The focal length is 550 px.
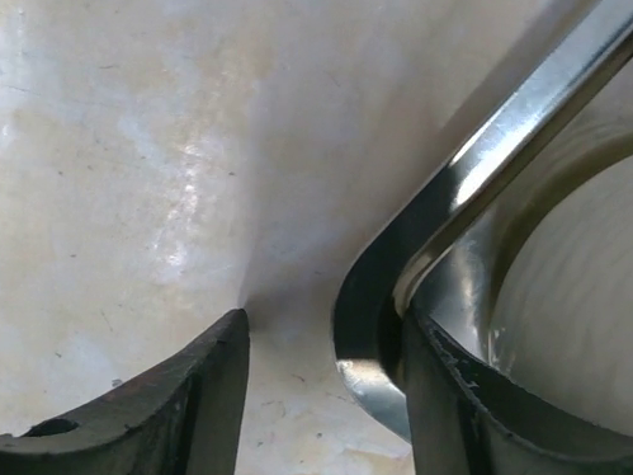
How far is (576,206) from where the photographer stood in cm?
12.4

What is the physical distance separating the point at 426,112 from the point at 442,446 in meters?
0.076

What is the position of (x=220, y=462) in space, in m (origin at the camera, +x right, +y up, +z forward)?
(-0.019, -0.045, 0.110)

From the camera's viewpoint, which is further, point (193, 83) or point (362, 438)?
point (362, 438)

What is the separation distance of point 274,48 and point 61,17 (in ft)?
0.161

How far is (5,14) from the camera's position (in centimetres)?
12.8

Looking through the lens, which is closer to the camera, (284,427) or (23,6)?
(23,6)

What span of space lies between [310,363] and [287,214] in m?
0.045

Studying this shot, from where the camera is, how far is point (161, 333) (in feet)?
0.506

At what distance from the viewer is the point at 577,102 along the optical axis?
0.412 ft

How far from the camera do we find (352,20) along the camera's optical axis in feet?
0.410

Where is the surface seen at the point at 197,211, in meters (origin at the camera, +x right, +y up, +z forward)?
(-0.030, 0.007, 0.142)

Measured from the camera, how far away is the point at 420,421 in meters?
0.116

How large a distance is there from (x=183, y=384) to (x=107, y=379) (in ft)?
0.263

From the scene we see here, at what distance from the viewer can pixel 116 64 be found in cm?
13.0

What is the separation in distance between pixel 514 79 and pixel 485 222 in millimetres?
36

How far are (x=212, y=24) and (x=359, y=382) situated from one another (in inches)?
3.77

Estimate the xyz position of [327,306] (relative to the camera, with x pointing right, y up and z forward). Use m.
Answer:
(0.003, -0.019, 0.149)

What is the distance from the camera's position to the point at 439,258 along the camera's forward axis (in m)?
0.143

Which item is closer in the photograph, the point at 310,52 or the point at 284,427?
the point at 310,52

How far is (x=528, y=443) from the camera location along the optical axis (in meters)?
0.063
